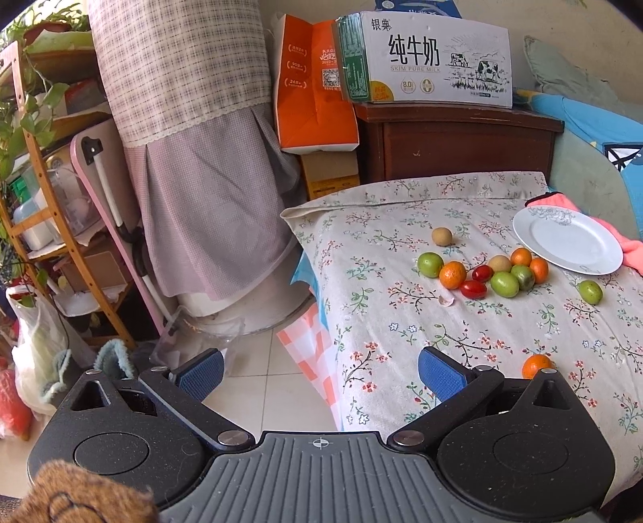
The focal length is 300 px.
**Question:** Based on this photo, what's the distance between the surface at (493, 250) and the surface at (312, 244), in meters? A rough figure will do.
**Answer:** 0.30 m.

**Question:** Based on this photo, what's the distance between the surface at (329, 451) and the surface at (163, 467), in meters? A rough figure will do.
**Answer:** 0.04 m.

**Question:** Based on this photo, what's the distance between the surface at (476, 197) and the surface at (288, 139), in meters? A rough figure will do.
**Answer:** 0.40 m.

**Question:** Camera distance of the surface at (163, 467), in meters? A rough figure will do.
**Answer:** 0.05 m.

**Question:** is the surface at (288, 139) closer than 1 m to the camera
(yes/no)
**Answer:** Yes.

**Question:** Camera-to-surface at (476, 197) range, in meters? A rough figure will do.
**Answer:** 0.52 m.

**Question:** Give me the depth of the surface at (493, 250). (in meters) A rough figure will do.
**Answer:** 0.37 m.

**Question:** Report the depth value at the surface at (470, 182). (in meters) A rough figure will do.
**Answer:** 0.52 m.

